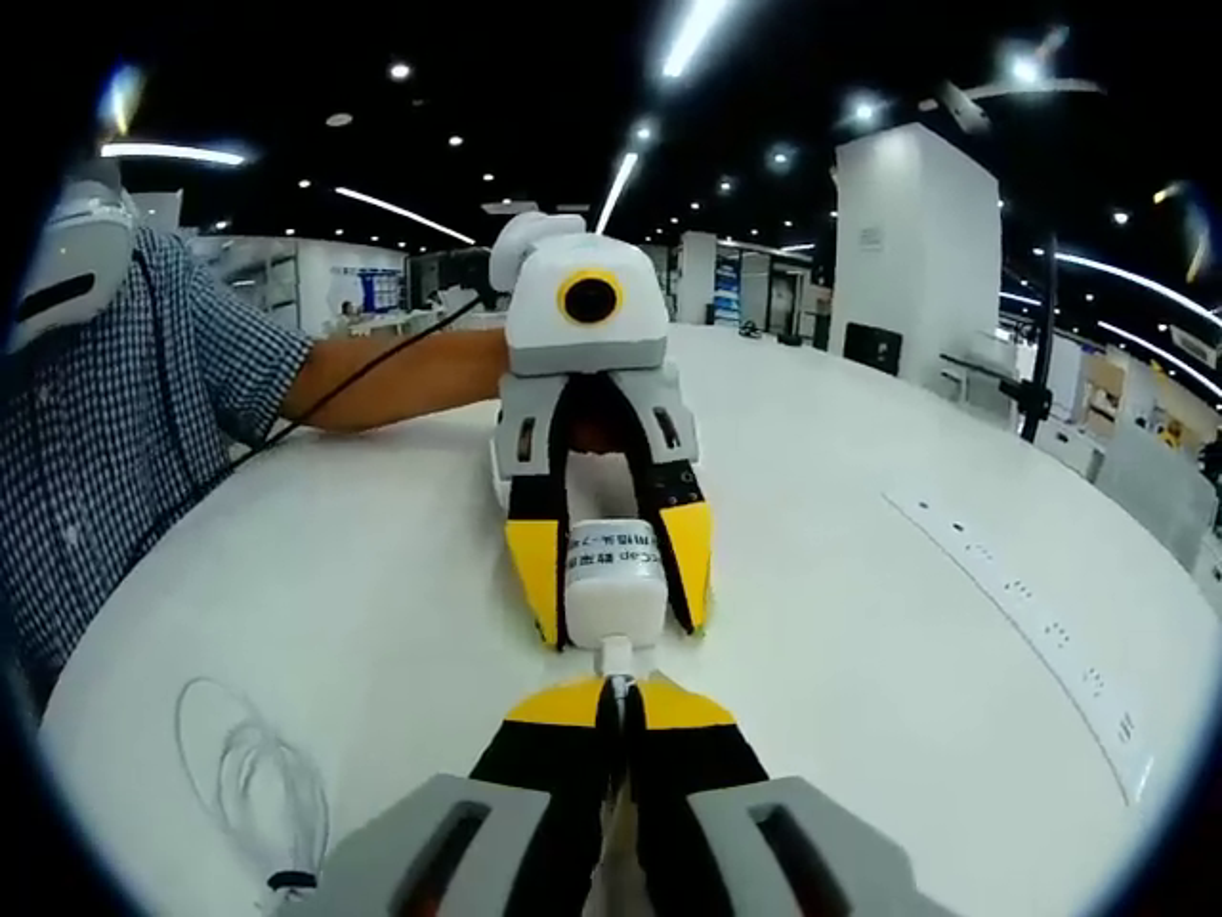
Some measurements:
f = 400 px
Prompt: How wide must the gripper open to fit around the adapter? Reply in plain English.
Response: Around 33 millimeters, I'd say.

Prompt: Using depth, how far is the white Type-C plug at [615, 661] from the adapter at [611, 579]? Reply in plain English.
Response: Approximately 29 millimeters.

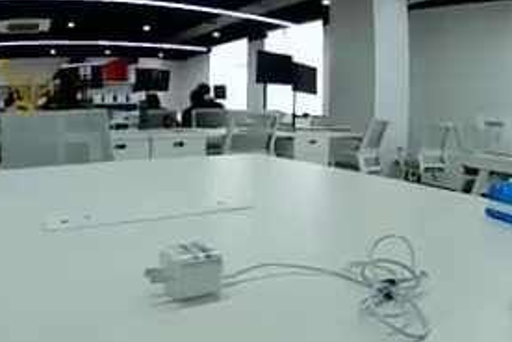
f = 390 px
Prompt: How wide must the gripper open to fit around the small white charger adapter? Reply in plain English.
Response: Around 57 millimeters, I'd say.

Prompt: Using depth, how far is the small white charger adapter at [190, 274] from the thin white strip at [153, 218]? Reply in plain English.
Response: Approximately 249 millimeters.

